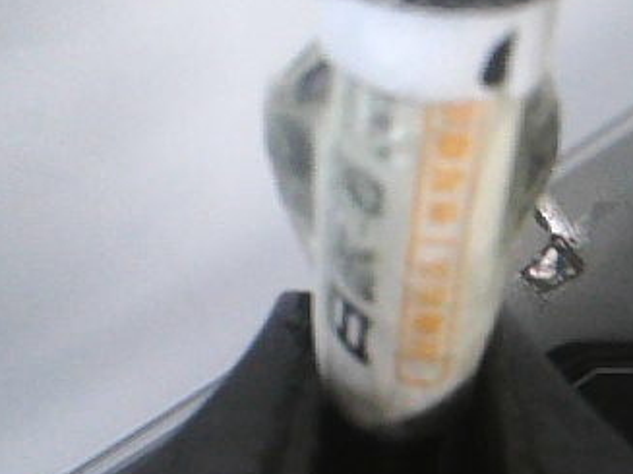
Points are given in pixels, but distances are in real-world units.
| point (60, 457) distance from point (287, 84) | 27.4 cm |
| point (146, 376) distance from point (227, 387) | 23.5 cm |
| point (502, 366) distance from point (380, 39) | 4.1 cm |
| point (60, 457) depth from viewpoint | 33.8 cm |
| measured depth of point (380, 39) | 7.5 cm |
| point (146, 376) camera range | 32.5 cm |
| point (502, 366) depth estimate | 10.0 cm |
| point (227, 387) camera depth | 9.6 cm |
